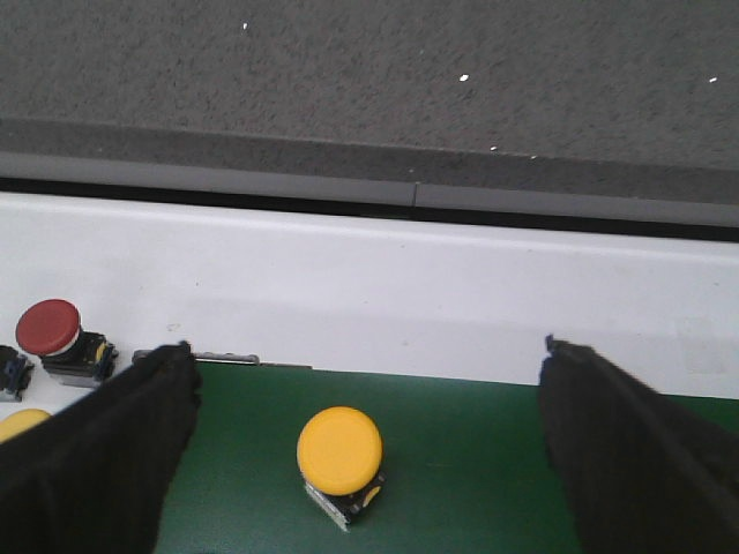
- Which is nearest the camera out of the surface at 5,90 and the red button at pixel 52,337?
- The red button at pixel 52,337
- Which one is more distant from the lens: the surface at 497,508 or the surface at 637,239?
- The surface at 637,239
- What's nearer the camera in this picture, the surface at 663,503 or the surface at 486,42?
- The surface at 663,503
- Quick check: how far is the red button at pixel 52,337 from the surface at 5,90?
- 21.9 centimeters
